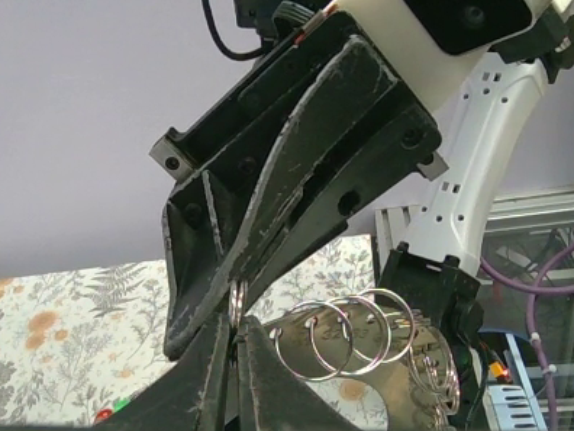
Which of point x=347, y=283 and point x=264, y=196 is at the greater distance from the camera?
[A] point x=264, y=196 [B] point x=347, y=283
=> [B] point x=347, y=283
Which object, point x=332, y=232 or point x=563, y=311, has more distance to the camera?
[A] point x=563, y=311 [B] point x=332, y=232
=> [A] point x=563, y=311
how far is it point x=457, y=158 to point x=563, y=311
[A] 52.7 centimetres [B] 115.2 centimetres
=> [A] 52.7 centimetres
